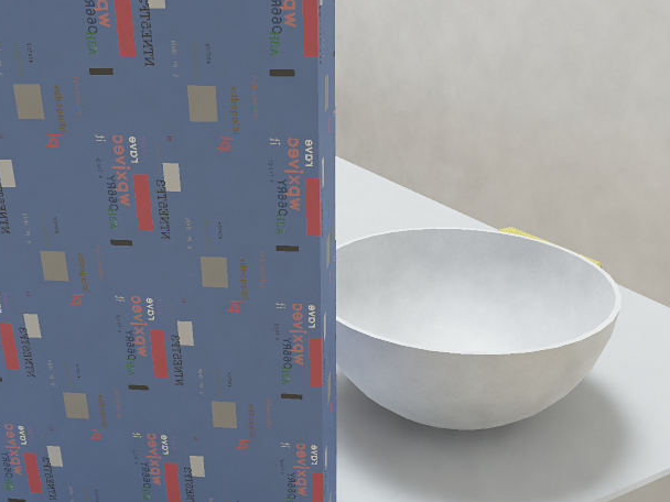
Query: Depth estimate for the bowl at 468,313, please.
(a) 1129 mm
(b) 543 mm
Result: (b) 543 mm
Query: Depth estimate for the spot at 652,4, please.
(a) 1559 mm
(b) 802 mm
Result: (b) 802 mm
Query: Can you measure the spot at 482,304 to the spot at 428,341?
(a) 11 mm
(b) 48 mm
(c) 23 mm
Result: (b) 48 mm
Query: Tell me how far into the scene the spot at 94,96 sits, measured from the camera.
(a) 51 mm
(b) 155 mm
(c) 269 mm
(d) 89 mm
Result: (c) 269 mm
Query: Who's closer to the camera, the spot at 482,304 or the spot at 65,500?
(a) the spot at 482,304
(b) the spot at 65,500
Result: (b) the spot at 65,500
